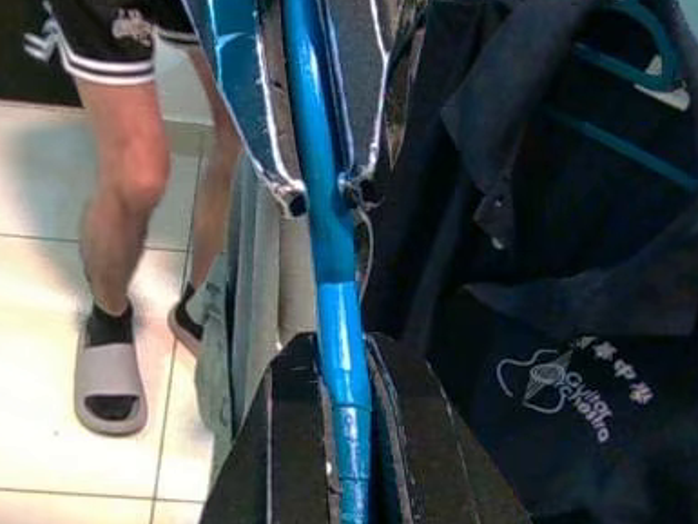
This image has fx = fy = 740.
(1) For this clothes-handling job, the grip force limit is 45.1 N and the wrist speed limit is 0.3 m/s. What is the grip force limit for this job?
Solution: 45.1 N
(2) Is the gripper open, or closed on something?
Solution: The gripper is closed on a blue rod-like object.
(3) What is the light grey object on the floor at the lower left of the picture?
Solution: A slide sandal on a foot
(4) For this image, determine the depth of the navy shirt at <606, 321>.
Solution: 45.6 centimeters.
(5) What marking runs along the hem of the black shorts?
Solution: White stripes run along the hem of the shorts.
